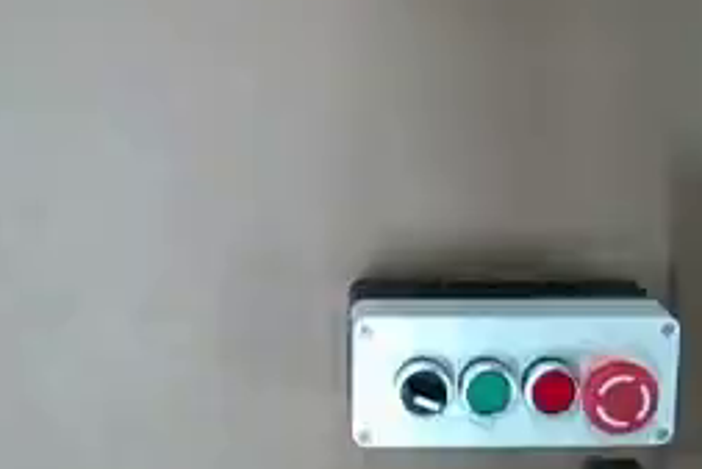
### With the white control box located at (450, 373) in the right hand and the red button located at (617, 389) in the left, each pinched across its width, which hand has the smaller gap between its fingers, left arm or right arm?
left arm

### Assuming x increases rightward, does the red button located at (617, 389) have a larger x-coordinate than the image's centre pixel?
yes

### If the camera can't move and both are equally far away, which of the white control box located at (450, 373) or the red button located at (617, 389) would need a more wide-angle setting to fill the picture?
the white control box

